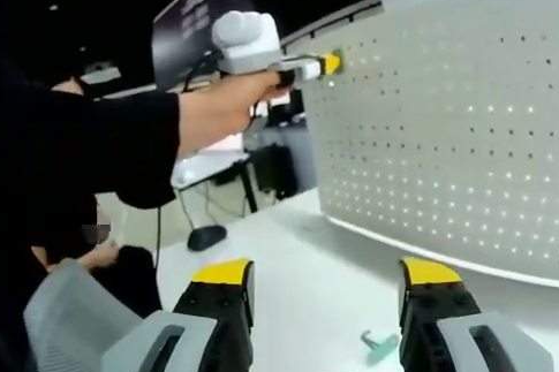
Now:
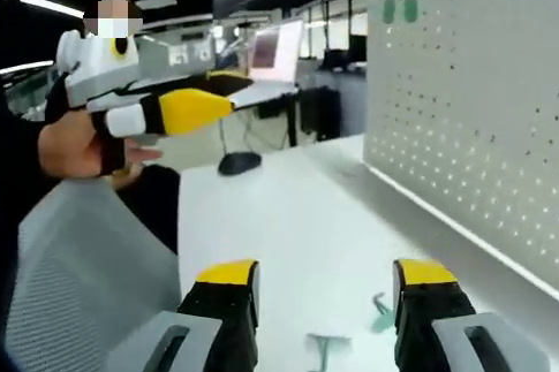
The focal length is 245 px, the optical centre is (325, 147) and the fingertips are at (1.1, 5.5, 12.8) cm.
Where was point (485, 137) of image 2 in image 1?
[430, 167]
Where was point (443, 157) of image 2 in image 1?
[395, 194]
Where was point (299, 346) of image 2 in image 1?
out of view
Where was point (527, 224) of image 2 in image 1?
[489, 231]
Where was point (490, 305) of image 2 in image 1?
[490, 306]
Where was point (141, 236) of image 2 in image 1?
[128, 319]
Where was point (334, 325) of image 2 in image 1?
[333, 367]
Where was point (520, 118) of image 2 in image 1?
[459, 137]
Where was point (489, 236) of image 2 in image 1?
[457, 253]
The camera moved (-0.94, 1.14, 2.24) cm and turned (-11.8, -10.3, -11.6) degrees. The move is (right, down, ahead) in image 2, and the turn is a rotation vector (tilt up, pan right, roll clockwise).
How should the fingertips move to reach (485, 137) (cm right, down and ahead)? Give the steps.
In image 1: (430, 167)
Lens distortion: too large to triangulate
Depth ≈ 25.9 cm
Right of the camera ≈ 20.1 cm
Down from the camera ≈ -1.2 cm
Offset = (right, down, depth) - fingertips = (20.1, -1.2, 25.9) - (1.1, 5.5, 12.8) = (19.0, -6.7, 13.1) cm
Between the fingers? no
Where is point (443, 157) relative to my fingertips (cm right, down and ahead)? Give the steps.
In image 1: (395, 194)
Lens distortion: small
With the camera's turn undone = (395, 194) rotated by (11.8, 10.3, 11.6) degrees = (437, 163)
Parallax in x = 437 - 443 = -6 px, too small to triangulate
Depth ≈ 32.8 cm
Right of the camera ≈ 17.2 cm
Down from the camera ≈ 1.4 cm
Offset = (right, down, depth) - fingertips = (17.2, 1.4, 32.8) - (1.1, 5.5, 12.8) = (16.1, -4.1, 20.0) cm
Between the fingers? no
